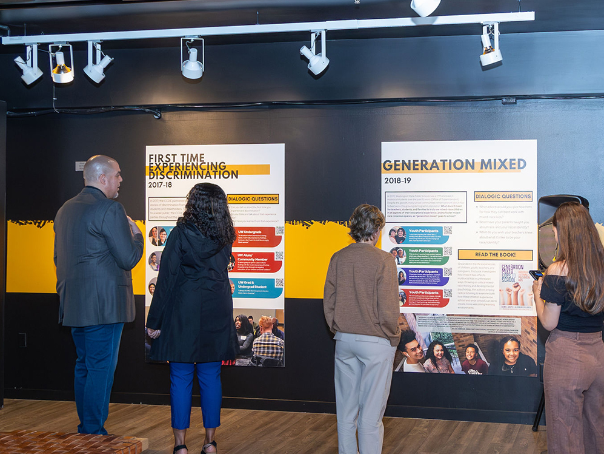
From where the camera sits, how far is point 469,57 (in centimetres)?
518

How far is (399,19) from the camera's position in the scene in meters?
4.62

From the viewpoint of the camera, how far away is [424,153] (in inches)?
208

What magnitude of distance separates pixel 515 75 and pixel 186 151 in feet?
8.70

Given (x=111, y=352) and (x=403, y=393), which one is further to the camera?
(x=403, y=393)

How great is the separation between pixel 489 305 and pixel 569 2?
2176 millimetres

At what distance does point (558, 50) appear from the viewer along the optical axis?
4990 millimetres

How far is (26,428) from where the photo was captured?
533cm

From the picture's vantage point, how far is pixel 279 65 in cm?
562

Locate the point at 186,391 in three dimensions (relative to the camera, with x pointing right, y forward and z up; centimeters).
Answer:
(-65, 421, -94)

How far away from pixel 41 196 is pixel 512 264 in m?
3.94

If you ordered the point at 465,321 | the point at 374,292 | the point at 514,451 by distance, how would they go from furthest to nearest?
the point at 465,321
the point at 514,451
the point at 374,292

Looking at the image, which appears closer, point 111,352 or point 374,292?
point 374,292

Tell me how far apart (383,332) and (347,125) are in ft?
7.50

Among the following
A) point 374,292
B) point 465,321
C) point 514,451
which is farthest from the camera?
point 465,321

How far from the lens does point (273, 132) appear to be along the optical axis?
18.7 feet

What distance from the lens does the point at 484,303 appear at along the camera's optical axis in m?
5.18

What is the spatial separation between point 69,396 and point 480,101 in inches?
163

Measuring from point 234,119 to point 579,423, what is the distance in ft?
11.9

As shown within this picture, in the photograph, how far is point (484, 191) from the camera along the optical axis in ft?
16.9

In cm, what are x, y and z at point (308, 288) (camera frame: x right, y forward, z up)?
(6, 560, -48)

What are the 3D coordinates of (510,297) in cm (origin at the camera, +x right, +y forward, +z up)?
(153, 512, -52)

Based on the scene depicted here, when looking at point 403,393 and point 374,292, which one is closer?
point 374,292
